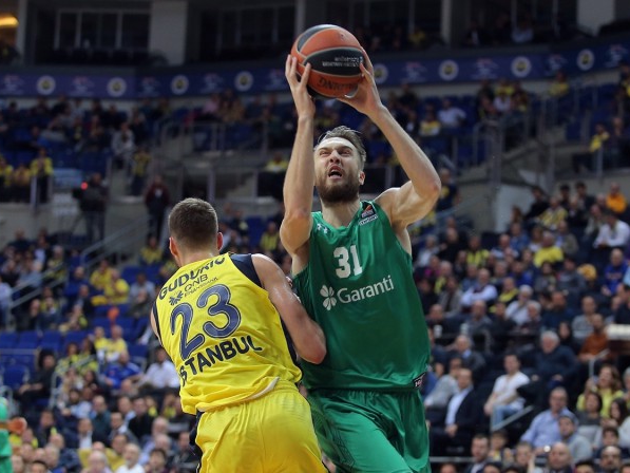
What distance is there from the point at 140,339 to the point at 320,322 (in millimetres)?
16272

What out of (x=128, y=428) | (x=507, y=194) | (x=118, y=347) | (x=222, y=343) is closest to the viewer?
(x=222, y=343)

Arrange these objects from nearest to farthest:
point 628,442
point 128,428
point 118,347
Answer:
point 628,442, point 128,428, point 118,347

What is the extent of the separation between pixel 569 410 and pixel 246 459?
10284mm

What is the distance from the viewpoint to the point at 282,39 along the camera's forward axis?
34445 millimetres

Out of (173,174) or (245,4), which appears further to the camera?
(245,4)

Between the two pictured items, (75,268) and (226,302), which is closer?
(226,302)

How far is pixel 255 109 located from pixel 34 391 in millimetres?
12405

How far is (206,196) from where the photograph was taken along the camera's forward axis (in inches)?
1114

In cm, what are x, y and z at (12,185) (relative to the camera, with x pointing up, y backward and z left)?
(121, -2976, 716)

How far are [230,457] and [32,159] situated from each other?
85.5 ft

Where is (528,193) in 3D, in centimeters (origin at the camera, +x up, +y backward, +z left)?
(88, -2574, -437)

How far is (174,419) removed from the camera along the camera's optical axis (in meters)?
18.1

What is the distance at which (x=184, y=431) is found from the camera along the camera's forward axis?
56.2ft

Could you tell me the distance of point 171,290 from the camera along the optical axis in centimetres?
621

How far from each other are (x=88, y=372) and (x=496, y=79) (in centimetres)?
1381

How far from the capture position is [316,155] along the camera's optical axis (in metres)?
6.59

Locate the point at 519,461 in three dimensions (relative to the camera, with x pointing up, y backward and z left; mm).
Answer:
(-2426, -13508, -2204)

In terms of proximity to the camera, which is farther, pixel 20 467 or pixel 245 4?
pixel 245 4

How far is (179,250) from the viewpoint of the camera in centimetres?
633

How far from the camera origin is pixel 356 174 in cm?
657

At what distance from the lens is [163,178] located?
28744 mm

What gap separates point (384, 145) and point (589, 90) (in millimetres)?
4739
